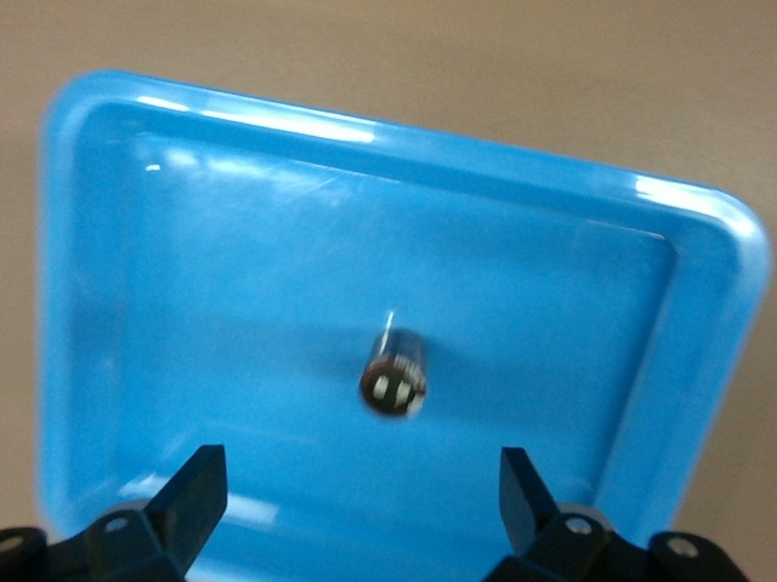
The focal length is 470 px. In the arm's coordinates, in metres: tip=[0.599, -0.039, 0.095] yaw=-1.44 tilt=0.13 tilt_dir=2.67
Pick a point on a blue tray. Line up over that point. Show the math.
Blue tray: pixel (109, 303)
Going straight down, the gripper lands at: (375, 421)
Gap right in the picture ≈ -0.150 m
Gap up in the picture ≈ 0.042 m
Picture right, in the arm's axes = (cos(yaw), sin(yaw)) = (cos(-1.44), sin(-1.44)) = (0.130, -0.991)
Picture up, in the arm's axes = (-sin(yaw), cos(yaw)) = (0.991, 0.130)
Move = gap right * picture right + gap up * picture up = -0.150 * (0.130, -0.991) + 0.042 * (0.991, 0.130) = (0.022, 0.154) m
New position = tip + move = (0.599, -0.039) + (0.022, 0.154) = (0.621, 0.115) m
Distance to move = sqrt(0.022^2 + 0.154^2) = 0.156 m
Lined up to begin with (within 0.02 m)? 0.156 >= 0.02, so no
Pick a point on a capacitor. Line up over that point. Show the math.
Capacitor: pixel (395, 374)
Going straight down, the gripper lands at: (375, 421)
Gap right in the picture ≈ 0.009 m
Gap up in the picture ≈ 0.022 m
Picture right, in the arm's axes = (cos(yaw), sin(yaw)) = (cos(-1.44), sin(-1.44)) = (0.130, -0.991)
Picture up, in the arm's axes = (-sin(yaw), cos(yaw)) = (0.991, 0.130)
Move = gap right * picture right + gap up * picture up = 0.009 * (0.130, -0.991) + 0.022 * (0.991, 0.130) = (0.023, -0.006) m
New position = tip + move = (0.599, -0.039) + (0.023, -0.006) = (0.622, -0.045) m
Distance to move = sqrt(0.023^2 + (-0.006)^2) = 0.024 m
Lined up to begin with (within 0.02 m)? 0.024 >= 0.02, so no
